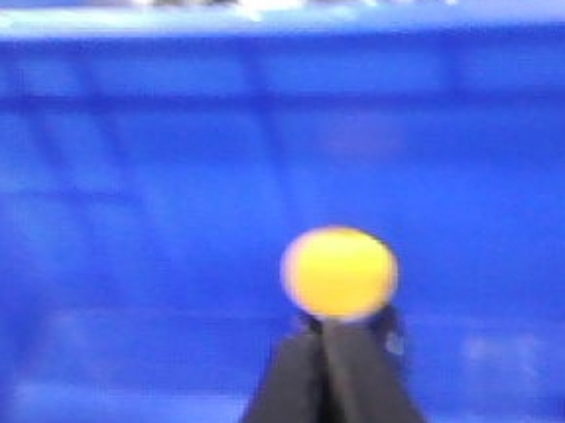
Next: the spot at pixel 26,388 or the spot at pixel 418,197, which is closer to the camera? spot at pixel 418,197
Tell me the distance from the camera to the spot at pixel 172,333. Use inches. 17.6
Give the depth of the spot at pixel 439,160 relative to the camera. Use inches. 13.9
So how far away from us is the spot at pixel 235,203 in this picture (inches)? 15.4
